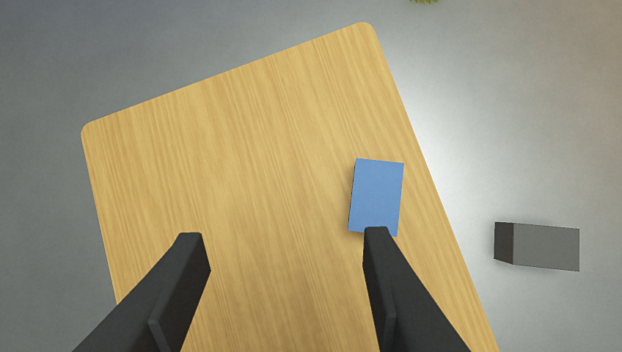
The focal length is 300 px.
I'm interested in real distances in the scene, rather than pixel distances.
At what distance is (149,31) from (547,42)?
329 millimetres

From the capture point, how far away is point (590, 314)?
0.683 feet

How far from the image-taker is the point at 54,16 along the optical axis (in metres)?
0.28

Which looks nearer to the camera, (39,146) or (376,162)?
(376,162)

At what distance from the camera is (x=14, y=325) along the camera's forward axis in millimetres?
253

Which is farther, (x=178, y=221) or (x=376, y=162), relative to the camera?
(x=178, y=221)

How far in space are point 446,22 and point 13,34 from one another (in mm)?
392

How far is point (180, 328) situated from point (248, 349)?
0.18 m

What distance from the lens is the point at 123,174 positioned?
257 millimetres

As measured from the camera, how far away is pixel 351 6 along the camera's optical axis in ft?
0.83

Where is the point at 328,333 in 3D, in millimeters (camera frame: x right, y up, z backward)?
(13, -116, -224)

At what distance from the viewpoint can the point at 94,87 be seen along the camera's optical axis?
272mm

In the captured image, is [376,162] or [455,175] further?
[455,175]

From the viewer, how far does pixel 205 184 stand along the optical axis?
9.77 inches

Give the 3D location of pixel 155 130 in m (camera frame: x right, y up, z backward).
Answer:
(-0.132, 0.039, -0.259)

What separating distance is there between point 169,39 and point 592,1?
0.34 metres

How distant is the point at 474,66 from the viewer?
237mm
